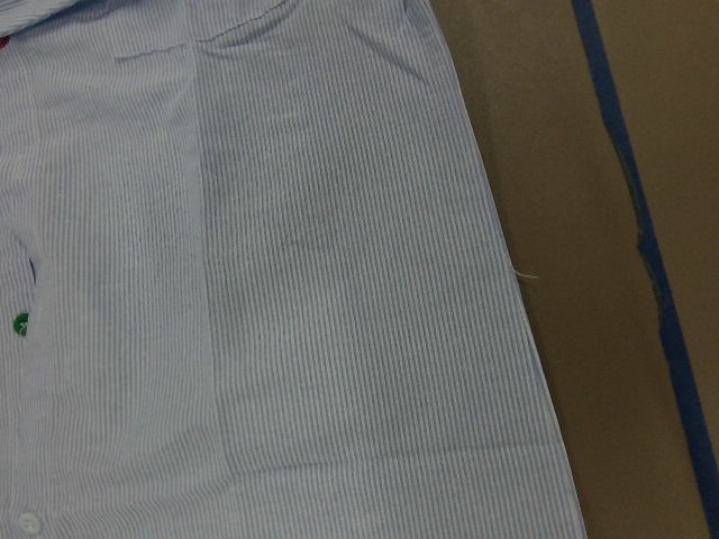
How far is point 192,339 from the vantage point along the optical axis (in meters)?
0.28

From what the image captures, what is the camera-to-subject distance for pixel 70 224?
0.30 m

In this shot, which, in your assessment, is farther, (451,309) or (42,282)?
(42,282)

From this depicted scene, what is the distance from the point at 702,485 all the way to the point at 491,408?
97mm

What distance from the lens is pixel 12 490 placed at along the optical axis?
28.2 cm

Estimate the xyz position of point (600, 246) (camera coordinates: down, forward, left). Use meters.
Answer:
(-0.010, 0.252, -0.116)

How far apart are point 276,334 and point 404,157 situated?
0.11m

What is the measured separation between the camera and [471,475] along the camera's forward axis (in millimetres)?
246

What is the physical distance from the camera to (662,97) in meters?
0.26

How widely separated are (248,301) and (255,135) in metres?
0.09

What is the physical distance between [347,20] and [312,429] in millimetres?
220

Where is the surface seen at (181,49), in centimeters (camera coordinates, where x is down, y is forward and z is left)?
(-12.7, 30.2, 10.4)

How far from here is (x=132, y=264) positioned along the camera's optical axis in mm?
288

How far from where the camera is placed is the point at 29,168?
30.6 centimetres

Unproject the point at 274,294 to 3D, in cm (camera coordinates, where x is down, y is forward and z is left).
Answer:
(1.4, 27.1, 4.5)

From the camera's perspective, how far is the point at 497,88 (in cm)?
27.2

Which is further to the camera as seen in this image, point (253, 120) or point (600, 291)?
point (253, 120)

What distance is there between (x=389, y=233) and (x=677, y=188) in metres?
0.14

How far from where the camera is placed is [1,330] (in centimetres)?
29.8

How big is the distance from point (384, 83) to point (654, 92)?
5.34 inches
